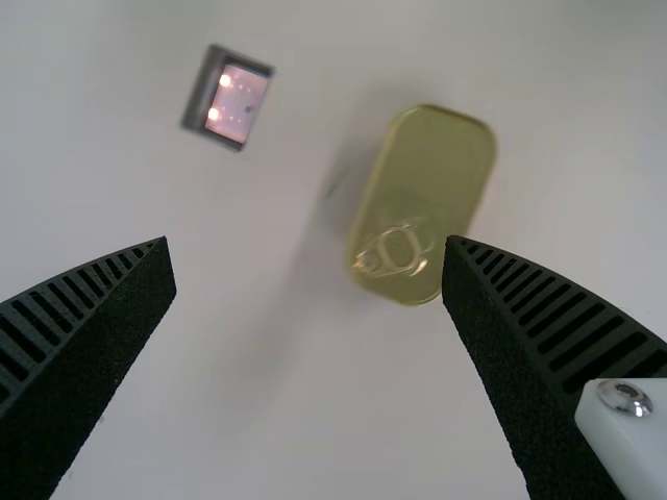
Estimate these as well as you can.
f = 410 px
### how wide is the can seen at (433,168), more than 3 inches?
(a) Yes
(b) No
(b)

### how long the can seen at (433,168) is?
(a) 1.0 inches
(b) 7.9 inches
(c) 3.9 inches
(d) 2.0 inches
(c)

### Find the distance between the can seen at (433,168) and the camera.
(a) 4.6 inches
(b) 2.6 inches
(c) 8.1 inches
(c)

